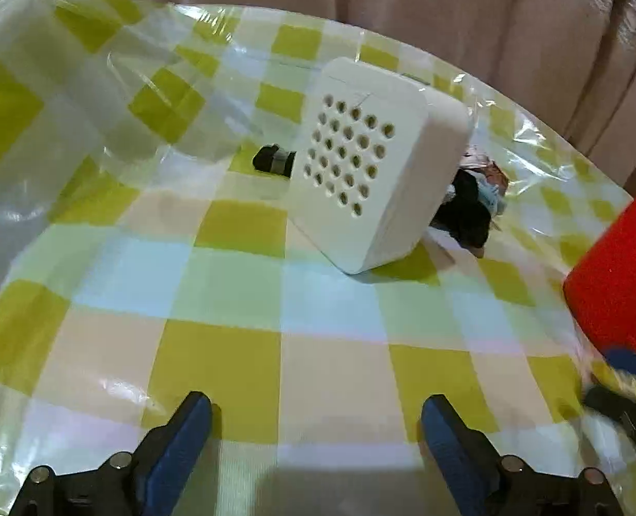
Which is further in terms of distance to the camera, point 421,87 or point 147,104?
point 147,104

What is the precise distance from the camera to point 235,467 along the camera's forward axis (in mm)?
94

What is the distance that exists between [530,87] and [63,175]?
63.1cm

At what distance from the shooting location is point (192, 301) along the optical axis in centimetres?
14.9

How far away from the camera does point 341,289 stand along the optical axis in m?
0.184

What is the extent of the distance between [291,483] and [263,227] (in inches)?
6.18

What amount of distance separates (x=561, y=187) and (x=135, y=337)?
614mm

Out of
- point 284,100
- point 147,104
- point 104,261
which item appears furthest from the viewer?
point 284,100

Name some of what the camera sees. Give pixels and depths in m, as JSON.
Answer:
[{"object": "tabletop", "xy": [331, 360], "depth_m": 0.143}]

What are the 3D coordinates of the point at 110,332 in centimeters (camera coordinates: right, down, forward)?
(-9.5, 3.1, 12.2)

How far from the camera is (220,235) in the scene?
0.194 metres

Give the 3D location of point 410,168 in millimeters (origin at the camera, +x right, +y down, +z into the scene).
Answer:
(43, -43, 144)

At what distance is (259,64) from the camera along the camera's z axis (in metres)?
0.341

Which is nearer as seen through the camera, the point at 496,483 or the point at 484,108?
the point at 496,483

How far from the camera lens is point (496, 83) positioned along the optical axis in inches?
16.46

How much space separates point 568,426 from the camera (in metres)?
0.139

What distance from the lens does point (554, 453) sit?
122 mm

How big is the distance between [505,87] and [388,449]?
1.846 ft
